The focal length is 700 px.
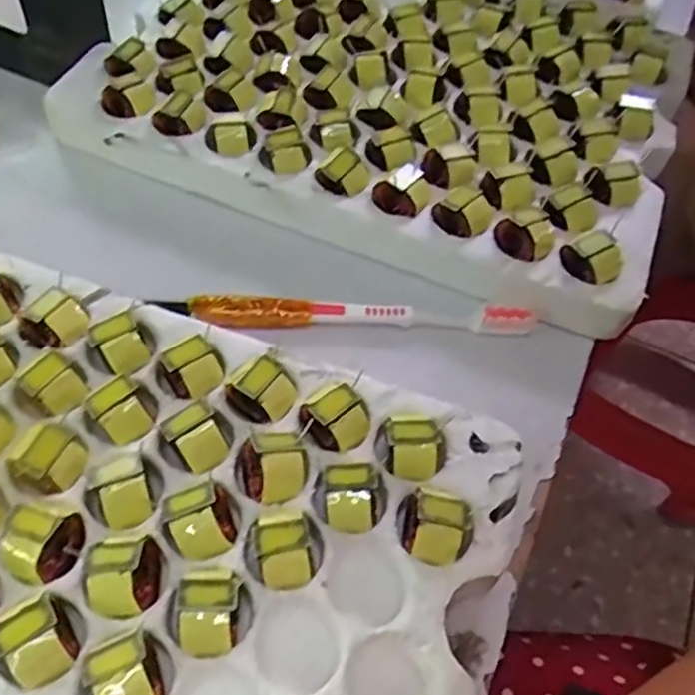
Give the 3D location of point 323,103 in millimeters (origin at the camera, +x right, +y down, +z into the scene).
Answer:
(-16, -160, 451)

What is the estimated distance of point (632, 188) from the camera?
422 mm

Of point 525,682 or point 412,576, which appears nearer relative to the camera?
point 412,576

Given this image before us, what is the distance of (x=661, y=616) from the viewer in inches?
40.56

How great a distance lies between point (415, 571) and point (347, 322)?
0.15 m

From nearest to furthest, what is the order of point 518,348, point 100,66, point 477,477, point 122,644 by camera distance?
point 122,644 → point 477,477 → point 518,348 → point 100,66

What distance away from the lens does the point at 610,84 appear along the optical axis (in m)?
0.47

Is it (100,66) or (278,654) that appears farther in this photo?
(100,66)

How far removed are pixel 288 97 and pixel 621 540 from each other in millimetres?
909

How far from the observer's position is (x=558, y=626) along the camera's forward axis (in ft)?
3.33

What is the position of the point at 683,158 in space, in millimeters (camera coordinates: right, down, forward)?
(318, -180, 669)

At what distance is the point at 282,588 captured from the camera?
0.943ft

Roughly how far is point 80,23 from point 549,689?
52.3 cm

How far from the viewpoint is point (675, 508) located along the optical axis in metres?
1.10

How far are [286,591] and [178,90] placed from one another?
1.002 feet

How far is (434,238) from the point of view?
39.7 centimetres

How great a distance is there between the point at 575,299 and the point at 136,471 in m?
0.25

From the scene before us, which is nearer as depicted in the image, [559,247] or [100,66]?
[559,247]

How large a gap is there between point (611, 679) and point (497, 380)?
8.24 inches

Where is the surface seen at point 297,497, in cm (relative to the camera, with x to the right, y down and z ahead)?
(-2.3, 6.7, 31.1)

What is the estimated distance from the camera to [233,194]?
1.377 feet

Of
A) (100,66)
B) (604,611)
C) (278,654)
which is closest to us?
(278,654)

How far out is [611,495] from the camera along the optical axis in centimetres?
112.3
